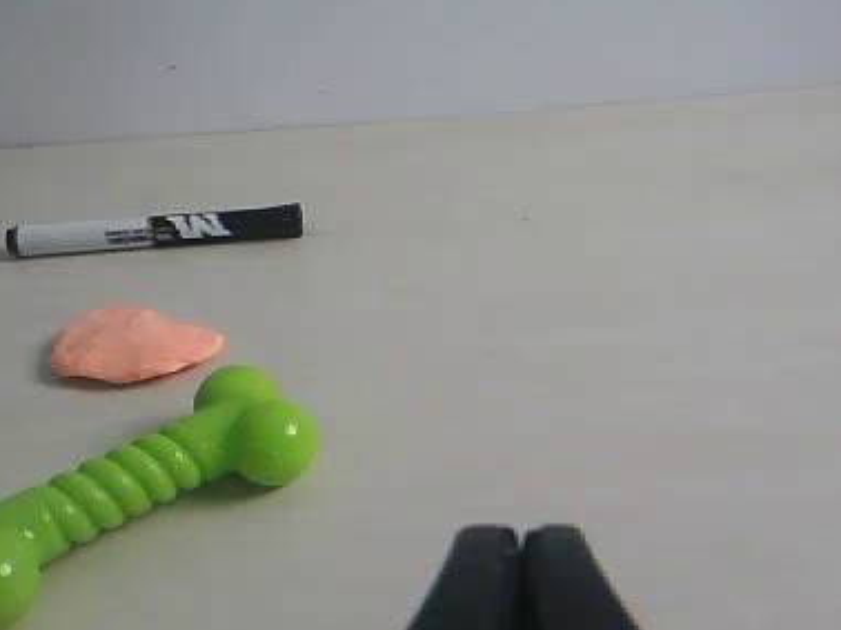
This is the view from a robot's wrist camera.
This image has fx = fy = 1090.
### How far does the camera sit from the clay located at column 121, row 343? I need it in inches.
18.6 inches.

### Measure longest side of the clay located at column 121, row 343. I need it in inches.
2.8 inches.

